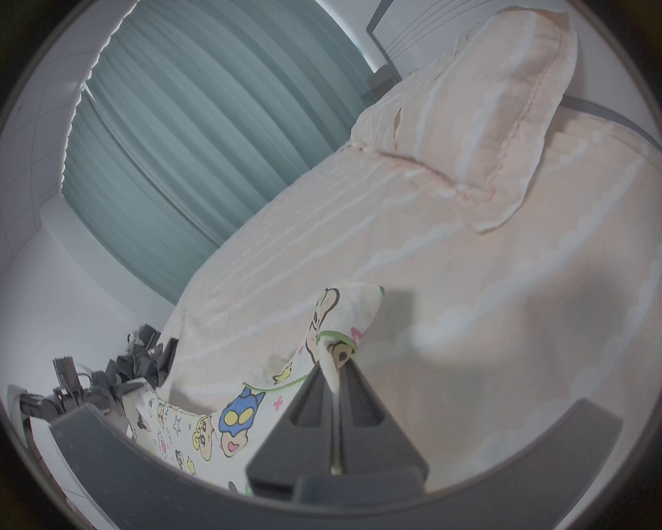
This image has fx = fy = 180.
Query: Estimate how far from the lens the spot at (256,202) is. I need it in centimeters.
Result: Looks like 127.8 centimeters.
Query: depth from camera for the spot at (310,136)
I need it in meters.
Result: I'd estimate 1.023 meters.
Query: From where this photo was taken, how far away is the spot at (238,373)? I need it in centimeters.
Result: 18.6 centimeters from the camera.
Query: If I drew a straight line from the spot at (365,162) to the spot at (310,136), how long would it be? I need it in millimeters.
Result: Just about 915 millimeters.
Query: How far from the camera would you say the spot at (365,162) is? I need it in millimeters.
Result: 377 millimeters.
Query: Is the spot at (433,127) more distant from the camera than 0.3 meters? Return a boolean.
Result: False
